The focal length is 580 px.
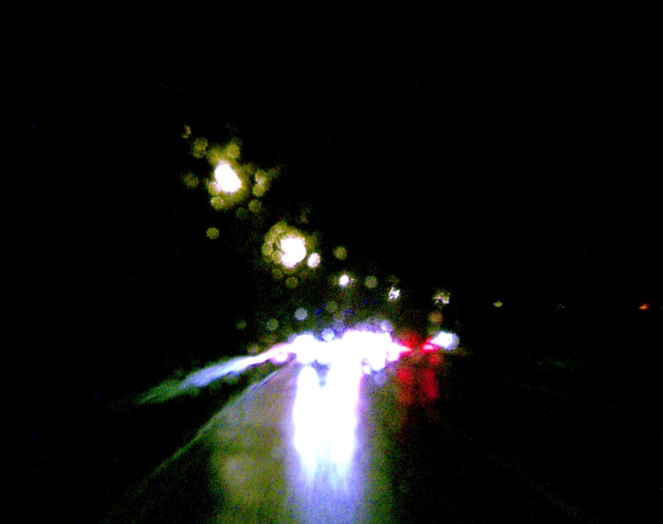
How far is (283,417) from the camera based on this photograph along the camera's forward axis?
36.8 feet

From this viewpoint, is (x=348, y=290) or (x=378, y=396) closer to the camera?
(x=378, y=396)

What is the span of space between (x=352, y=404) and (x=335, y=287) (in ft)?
183

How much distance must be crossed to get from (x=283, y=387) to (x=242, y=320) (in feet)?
192

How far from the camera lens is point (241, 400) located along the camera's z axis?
45.8 feet

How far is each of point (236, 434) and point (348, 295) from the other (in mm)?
59268

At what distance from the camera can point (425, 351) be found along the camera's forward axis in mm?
25497

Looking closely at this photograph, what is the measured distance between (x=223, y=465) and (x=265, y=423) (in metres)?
3.40

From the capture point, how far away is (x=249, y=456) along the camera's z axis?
25.4 feet

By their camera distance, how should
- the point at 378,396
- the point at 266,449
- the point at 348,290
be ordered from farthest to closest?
the point at 348,290 > the point at 378,396 > the point at 266,449

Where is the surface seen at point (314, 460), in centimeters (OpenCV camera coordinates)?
(-22, 258, 735)

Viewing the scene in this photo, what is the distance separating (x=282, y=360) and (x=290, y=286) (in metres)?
12.4

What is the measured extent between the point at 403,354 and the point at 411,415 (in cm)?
1467

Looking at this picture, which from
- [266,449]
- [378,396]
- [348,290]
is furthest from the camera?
[348,290]

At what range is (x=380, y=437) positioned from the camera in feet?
29.2

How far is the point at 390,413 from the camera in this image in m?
11.5

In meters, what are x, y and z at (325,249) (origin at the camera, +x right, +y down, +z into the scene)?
(-0.43, -0.92, 43.37)

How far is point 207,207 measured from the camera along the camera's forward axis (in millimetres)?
19098

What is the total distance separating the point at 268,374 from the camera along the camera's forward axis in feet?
72.8

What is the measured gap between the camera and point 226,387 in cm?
1704

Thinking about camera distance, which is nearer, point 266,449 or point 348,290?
point 266,449

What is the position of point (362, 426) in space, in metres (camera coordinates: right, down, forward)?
(0.54, 2.83, 9.77)
